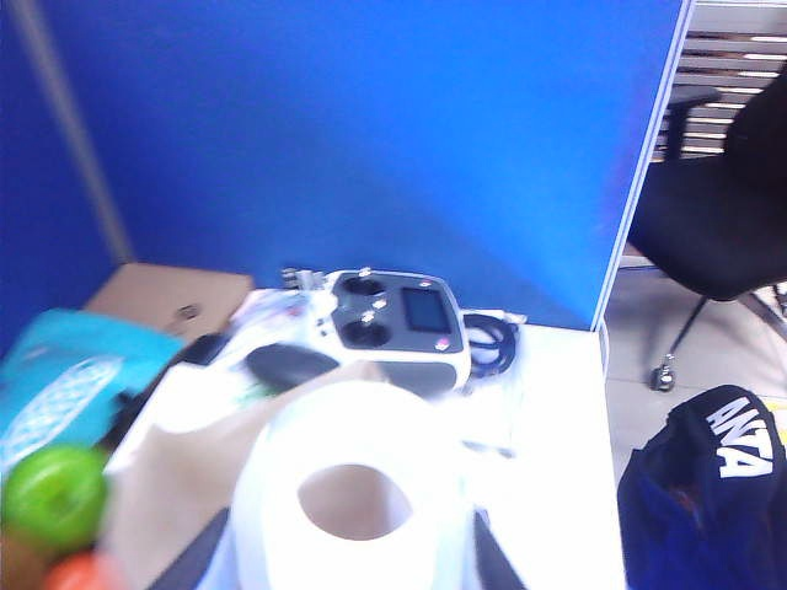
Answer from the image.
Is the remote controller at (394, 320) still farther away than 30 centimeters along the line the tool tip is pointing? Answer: Yes
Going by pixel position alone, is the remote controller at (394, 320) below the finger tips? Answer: No
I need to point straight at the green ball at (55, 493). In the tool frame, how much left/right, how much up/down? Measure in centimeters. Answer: Left 23.8 centimeters, down 23.3 centimeters
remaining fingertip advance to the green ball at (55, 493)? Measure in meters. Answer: Roughly 0.211 meters
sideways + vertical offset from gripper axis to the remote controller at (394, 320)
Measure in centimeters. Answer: Left 0.4 centimeters, down 20.4 centimeters
